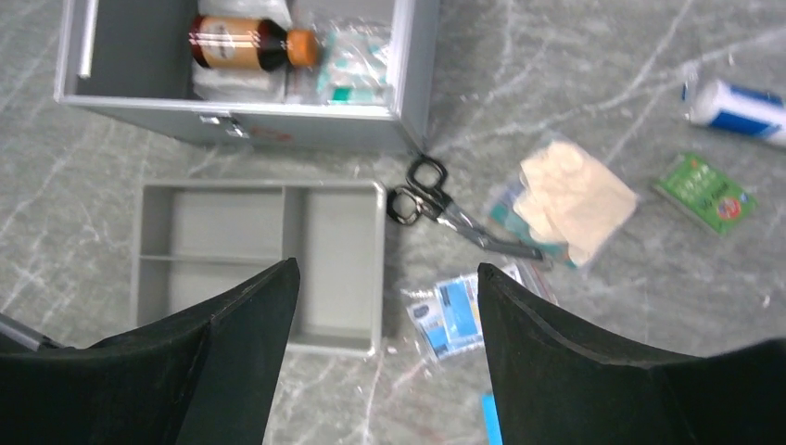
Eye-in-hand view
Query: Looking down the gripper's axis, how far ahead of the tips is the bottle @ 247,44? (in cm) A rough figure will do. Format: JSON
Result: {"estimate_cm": 24}
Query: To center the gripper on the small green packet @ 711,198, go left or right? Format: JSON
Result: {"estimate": "right"}
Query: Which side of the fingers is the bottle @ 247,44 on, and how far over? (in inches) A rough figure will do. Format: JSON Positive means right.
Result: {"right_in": -5}
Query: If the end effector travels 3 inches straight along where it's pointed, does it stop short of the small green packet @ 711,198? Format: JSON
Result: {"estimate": true}
